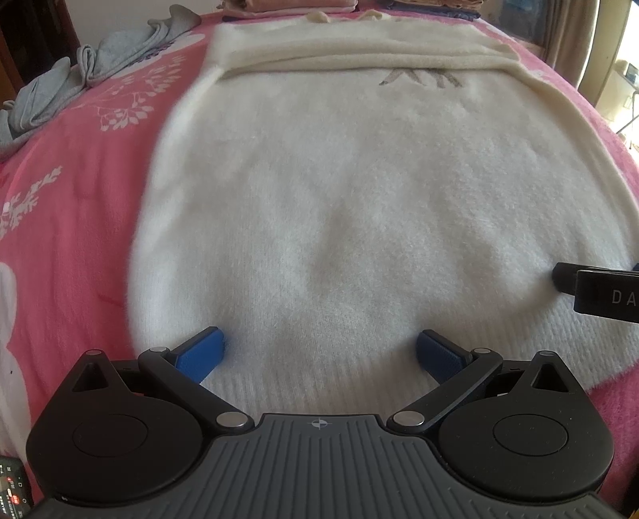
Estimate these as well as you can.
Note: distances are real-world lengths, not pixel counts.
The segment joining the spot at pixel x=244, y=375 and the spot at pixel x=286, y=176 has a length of 0.12 m.
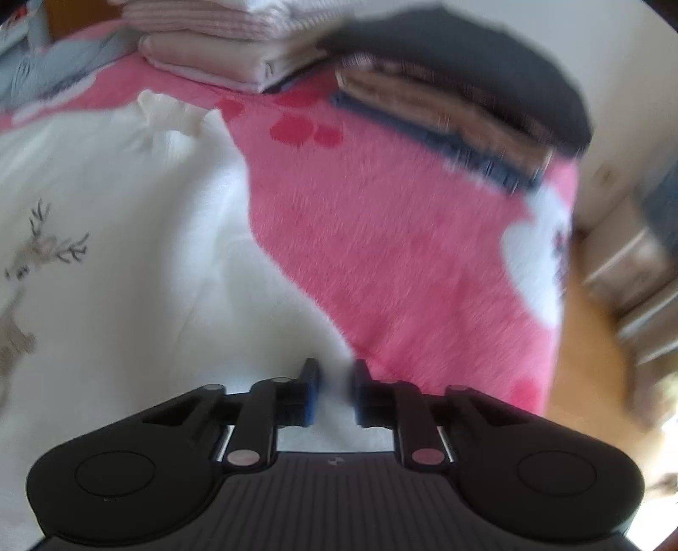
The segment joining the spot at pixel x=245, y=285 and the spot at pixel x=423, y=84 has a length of 0.24 m.
